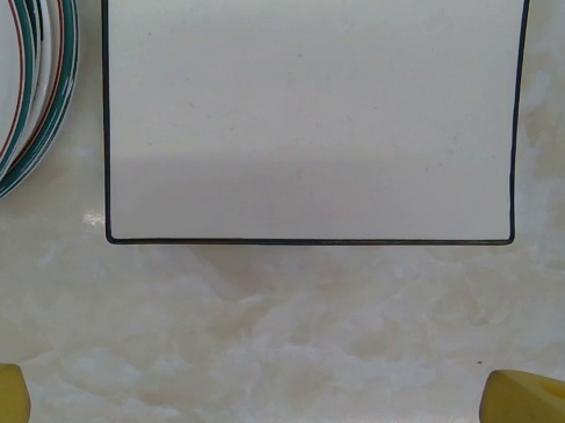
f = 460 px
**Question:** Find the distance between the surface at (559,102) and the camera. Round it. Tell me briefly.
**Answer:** The range from the camera to the surface at (559,102) is 11 inches.

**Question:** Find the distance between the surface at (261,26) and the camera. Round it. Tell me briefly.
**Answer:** The range from the camera to the surface at (261,26) is 10 inches.

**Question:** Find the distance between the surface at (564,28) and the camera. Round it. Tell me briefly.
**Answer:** The range from the camera to the surface at (564,28) is 10 inches.

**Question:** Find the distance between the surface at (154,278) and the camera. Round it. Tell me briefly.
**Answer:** The range from the camera to the surface at (154,278) is 10 inches.

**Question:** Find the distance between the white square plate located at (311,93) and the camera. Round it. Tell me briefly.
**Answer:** The range from the camera to the white square plate located at (311,93) is 10 inches.

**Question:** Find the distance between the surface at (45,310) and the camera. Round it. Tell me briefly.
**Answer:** The range from the camera to the surface at (45,310) is 10 inches.

